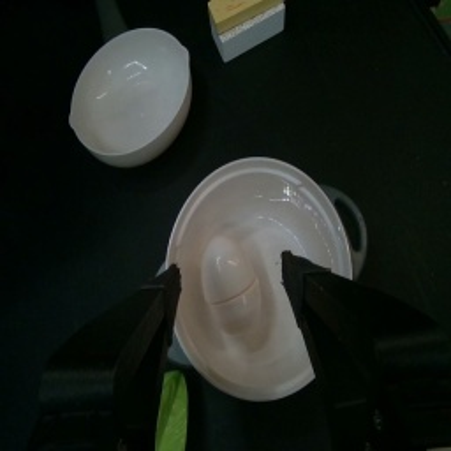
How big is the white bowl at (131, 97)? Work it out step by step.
True span ≈ 11.4 cm
Edges: (93, 55), (176, 138)
Span in pixels = √((176 − 93)² + (138 − 55)²) = 117 px
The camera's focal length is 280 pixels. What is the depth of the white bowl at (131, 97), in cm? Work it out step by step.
Depth = focal length × true span / span in pixels = 280 × 11.4 / 117 = 27.3 cm
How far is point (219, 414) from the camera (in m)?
0.20
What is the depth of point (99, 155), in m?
0.24
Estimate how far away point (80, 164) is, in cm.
27.6
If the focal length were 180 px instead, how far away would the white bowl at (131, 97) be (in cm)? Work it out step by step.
Depth = focal length × true span / span in pixels = 180 × 11.4 / 117 = 17.5 cm
